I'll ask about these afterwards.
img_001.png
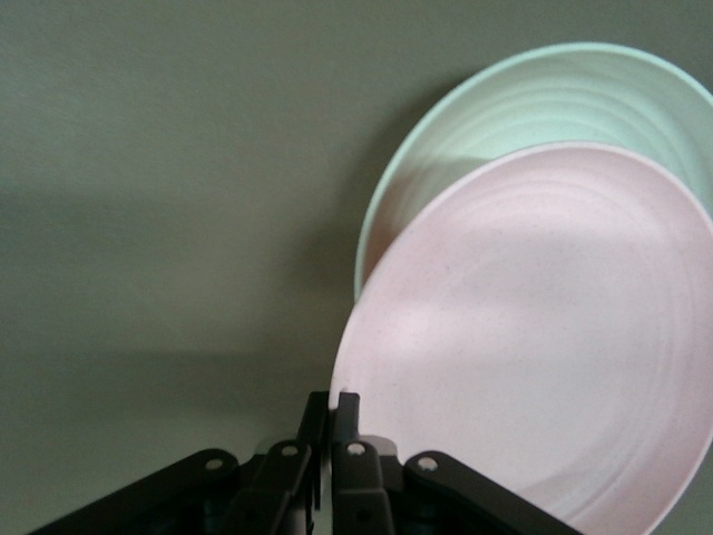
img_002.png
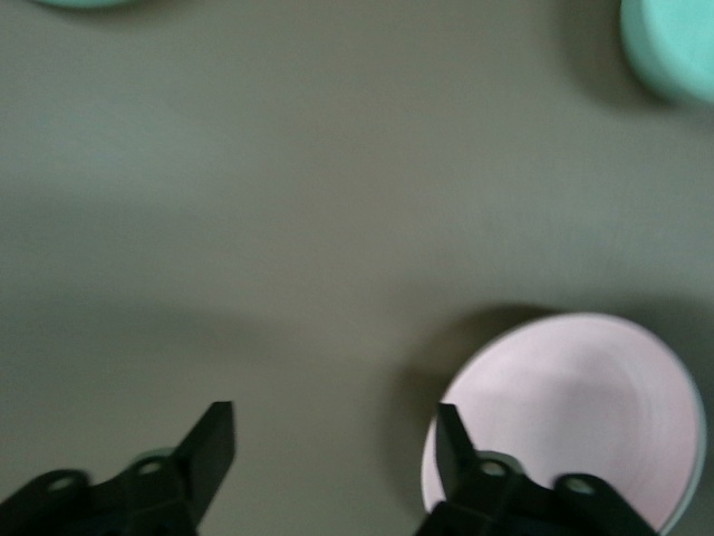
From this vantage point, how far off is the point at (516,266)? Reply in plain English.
Looks like 12.3 in.
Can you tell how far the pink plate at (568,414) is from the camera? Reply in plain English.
The depth is 12.1 in.
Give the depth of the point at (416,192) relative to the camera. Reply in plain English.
Around 12.0 in.
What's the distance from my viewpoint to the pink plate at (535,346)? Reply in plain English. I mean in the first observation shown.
About 7.8 in.
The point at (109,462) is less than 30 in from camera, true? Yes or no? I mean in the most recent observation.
Yes.
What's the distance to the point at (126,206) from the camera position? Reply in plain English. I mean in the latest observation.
It's roughly 11.6 in from the lens.
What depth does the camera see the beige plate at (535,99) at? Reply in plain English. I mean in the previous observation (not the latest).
Roughly 7.8 in.
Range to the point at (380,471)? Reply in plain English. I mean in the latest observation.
Approximately 12.7 in.
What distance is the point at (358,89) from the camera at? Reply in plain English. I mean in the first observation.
The camera is 7.5 in from the point at (358,89).
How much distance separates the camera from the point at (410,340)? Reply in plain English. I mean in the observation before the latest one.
Its depth is about 7.2 in.
